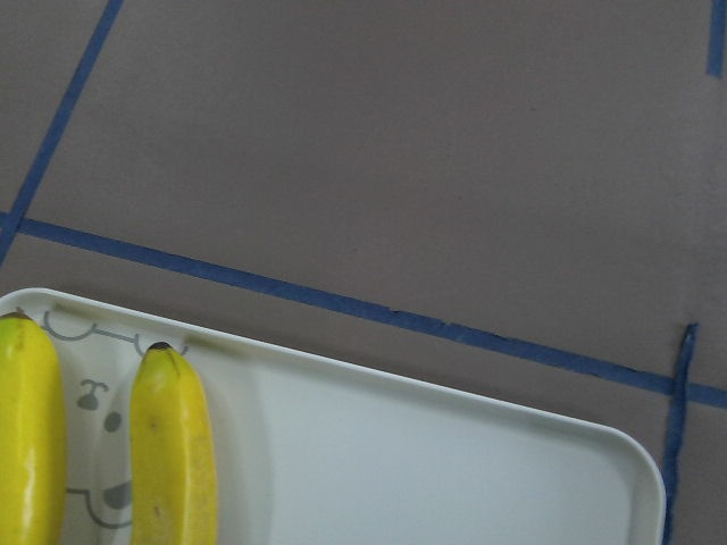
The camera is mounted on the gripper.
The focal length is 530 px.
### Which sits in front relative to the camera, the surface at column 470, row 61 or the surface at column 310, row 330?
The surface at column 310, row 330 is nearer.

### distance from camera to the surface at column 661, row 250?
Approximately 314 millimeters.

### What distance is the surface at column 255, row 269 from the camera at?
Approximately 311 millimeters.

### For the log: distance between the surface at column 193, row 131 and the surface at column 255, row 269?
The distance is about 102 millimeters.

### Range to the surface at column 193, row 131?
Somewhere near 336 millimeters.

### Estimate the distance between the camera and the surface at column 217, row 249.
Roughly 315 millimeters.

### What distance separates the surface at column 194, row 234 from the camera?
Approximately 317 millimeters.

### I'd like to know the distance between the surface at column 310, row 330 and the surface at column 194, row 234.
Straight line: 92 millimeters.

